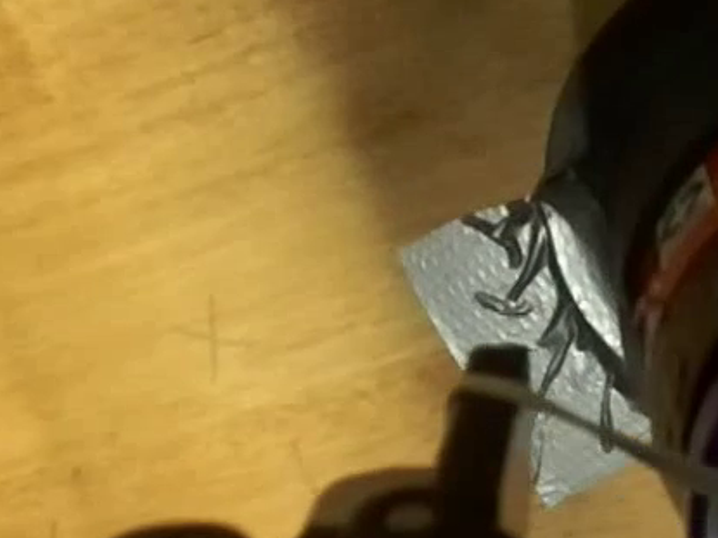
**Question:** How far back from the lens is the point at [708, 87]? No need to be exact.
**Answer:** about 20cm

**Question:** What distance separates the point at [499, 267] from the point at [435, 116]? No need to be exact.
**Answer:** about 4cm

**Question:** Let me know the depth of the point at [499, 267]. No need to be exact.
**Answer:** about 27cm

